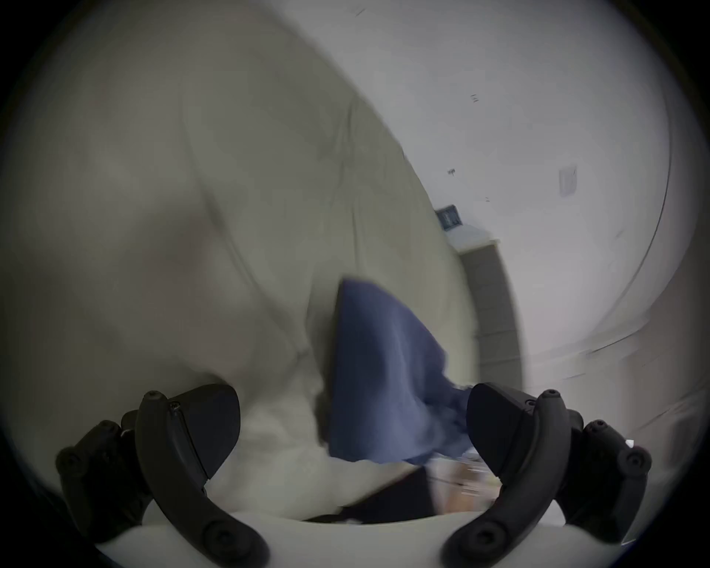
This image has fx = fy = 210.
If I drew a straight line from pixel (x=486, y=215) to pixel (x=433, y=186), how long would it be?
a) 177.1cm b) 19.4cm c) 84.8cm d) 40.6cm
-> d) 40.6cm
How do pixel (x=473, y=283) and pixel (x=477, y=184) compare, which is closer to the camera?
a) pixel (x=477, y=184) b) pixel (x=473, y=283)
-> a) pixel (x=477, y=184)
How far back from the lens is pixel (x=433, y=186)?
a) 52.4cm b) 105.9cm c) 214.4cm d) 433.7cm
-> b) 105.9cm
